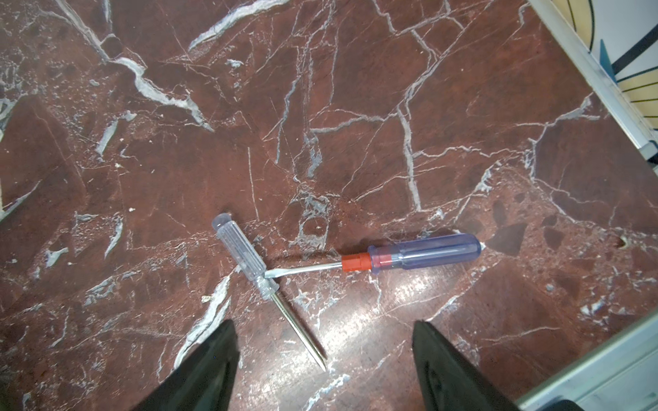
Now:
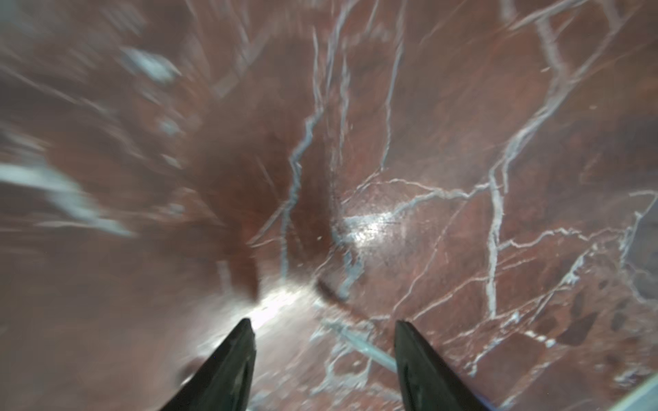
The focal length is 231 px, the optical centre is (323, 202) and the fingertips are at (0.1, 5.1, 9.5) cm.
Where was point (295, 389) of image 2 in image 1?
[280, 238]
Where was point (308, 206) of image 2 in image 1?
[292, 121]
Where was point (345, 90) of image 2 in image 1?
[311, 68]
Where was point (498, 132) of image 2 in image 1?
[398, 84]
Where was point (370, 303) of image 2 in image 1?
[326, 184]
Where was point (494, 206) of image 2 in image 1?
[403, 127]
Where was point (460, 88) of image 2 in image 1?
[371, 64]
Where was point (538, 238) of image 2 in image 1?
[444, 151]
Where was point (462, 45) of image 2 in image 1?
[369, 44]
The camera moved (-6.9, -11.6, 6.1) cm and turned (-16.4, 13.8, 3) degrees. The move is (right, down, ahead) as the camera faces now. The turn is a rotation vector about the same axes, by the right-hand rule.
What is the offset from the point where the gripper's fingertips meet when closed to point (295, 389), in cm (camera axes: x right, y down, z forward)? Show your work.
Match in image 1: (280, 238)
Lens distortion: small
Without the rotation = (280, 238) rotated by (16.4, -13.8, -3) degrees = (219, 175)
Parallax in y = 175 - 389 = -214 px
Pixels from centre = 175 - 202 = -27 px
Depth = (focal length * move down - pixels from centre * move ahead) / parallax = (231 * (-11.6) - (-27) * 6.1) / (-214) = (-2679.6 - (-164.7)) / (-214) = -2514.9 / (-214) = 11.8 cm
Right of the camera: about -1.4 cm
Down from the camera: about 8.9 cm
Offset = (right, down, depth) - fingertips = (-1.4, 8.9, 11.8) - (0.1, 5.1, 9.5) = (-1.5, 3.8, 2.3) cm
Is that point where the fingertips would close? no
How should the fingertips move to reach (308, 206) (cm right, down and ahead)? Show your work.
Match in image 1: (292, 121)
Lens distortion: small, but non-square pixels can throw off triangulation
Depth by eye: about 10.0 cm
Right of the camera = (x - centre x) * depth / focal length = (308 - 323) * 10.0 / 231 = -0.6 cm
Down from the camera = (y - centre y) * depth / focal length = (206 - 202) * 10.0 / 231 = 0.2 cm
Offset = (right, down, depth) - fingertips = (-0.6, 0.2, 10.0) - (0.1, 5.1, 9.5) = (-0.7, -4.9, 0.5) cm
Is that point where the fingertips would close? no
